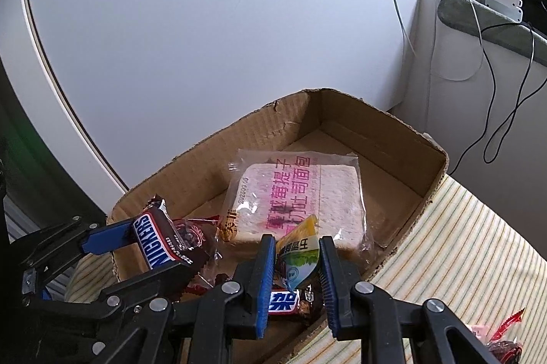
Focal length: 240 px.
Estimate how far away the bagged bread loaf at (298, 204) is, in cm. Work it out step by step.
Actual size ≈ 10.8 cm
Edges: (225, 201), (364, 207)
Size in the image = √((364 - 225)² + (207 - 201)²) = 139 px
Depth = focal length × actual size / size in the image = 240 × 10.8 / 139 = 18.6 cm
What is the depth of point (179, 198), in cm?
20.2
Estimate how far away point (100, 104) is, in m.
0.158
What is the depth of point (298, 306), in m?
0.141
